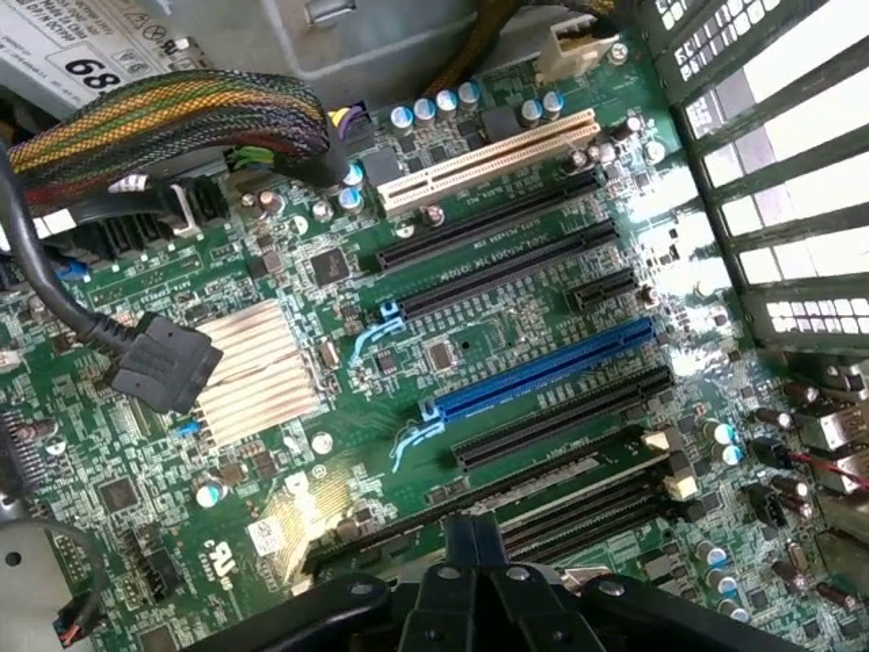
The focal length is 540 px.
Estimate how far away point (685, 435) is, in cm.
21.8
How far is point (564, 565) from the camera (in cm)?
21.5
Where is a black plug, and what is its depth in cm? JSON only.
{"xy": [164, 367], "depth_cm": 14.1}
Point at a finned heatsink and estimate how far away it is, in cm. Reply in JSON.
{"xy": [261, 387], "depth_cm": 20.0}
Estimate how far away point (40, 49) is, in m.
0.12
